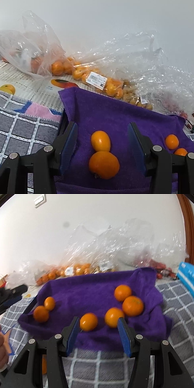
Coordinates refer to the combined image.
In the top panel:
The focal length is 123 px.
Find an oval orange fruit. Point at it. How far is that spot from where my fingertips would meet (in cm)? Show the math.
Where the fingertips would meet: at (102, 126), depth ≈ 13.1 cm
Oval orange fruit: at (101, 140), depth ≈ 18.4 cm
Forward = object depth - fingertip depth = 18.4 - 13.1 = 5.3 cm
Right of the fingertips ≈ -0.2 cm
Down from the fingertips ≈ 3.9 cm
Straight-line distance = √(forward² + right² + down²) = √(5.3² + (-0.2)² + 3.9²) = 6.6 cm
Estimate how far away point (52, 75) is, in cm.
33.2
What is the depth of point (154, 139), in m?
0.27
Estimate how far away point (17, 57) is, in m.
0.25
